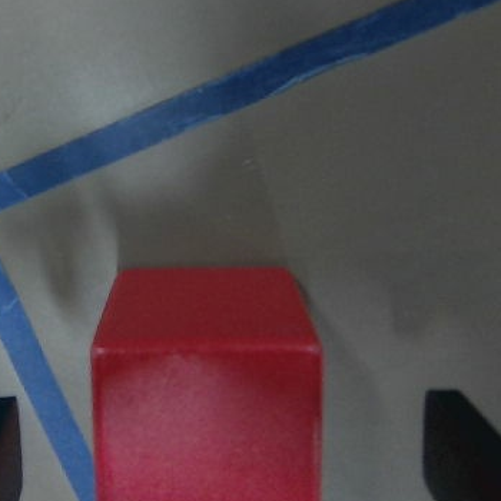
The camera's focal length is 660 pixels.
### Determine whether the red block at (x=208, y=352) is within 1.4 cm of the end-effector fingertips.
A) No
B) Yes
A

